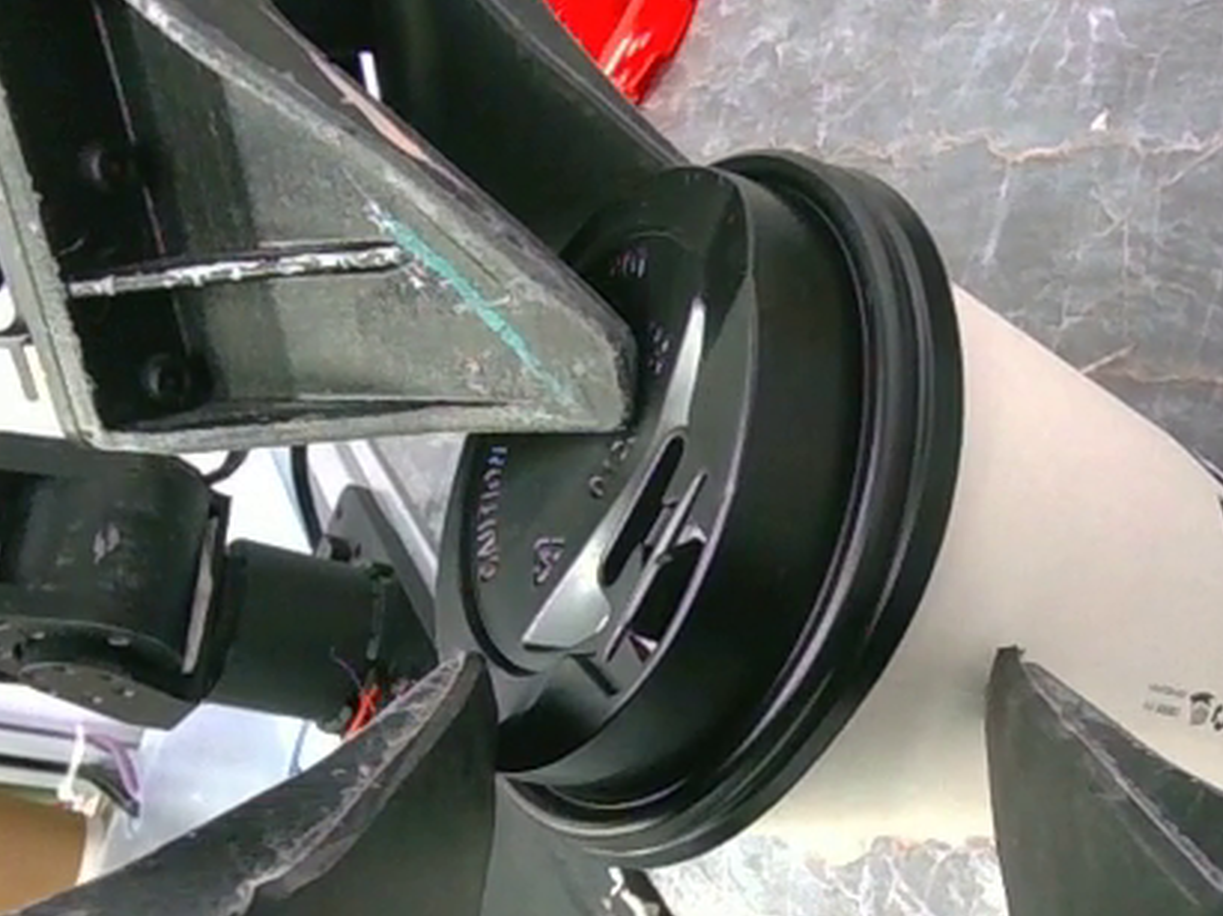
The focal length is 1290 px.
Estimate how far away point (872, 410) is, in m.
0.135
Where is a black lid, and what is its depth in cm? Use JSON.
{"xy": [687, 556], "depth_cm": 13.4}
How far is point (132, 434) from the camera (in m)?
0.181
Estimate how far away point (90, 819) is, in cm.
82.9
